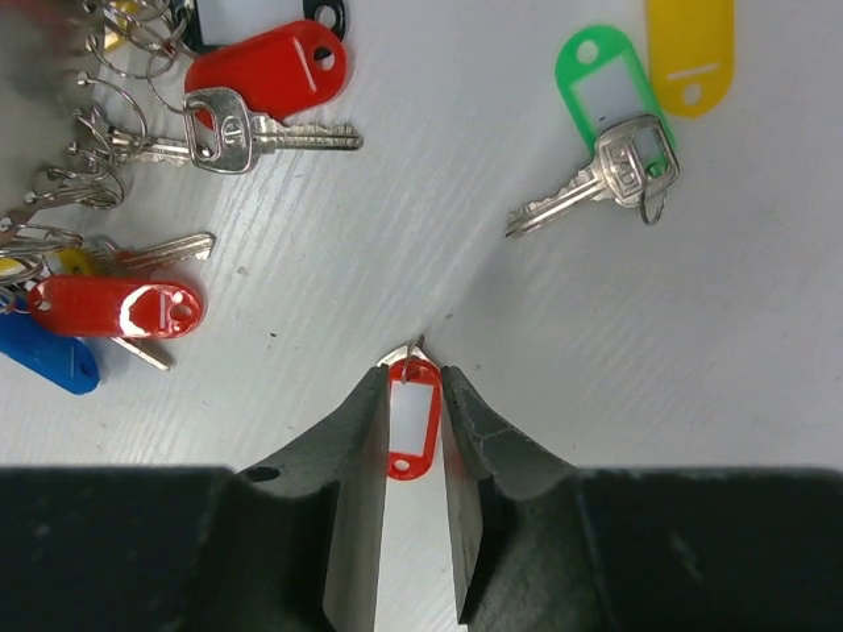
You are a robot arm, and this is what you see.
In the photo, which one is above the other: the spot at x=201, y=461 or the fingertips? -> In the photo, the fingertips are above the spot at x=201, y=461.
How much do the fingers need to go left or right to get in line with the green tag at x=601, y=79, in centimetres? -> It comes to 5.3 centimetres right.
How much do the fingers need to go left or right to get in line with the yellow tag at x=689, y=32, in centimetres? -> It comes to 7.4 centimetres right.
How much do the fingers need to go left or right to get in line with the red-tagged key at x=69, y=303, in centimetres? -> It comes to 10.7 centimetres left.
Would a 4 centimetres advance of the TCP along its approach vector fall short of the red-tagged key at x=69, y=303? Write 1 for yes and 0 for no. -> 0
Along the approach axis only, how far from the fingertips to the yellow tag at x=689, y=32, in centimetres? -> 6.4 centimetres or so.
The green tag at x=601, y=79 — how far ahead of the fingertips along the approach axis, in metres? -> The green tag at x=601, y=79 is 0.061 metres ahead.
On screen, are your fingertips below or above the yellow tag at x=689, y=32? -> The fingertips appear below the yellow tag at x=689, y=32 in the image.
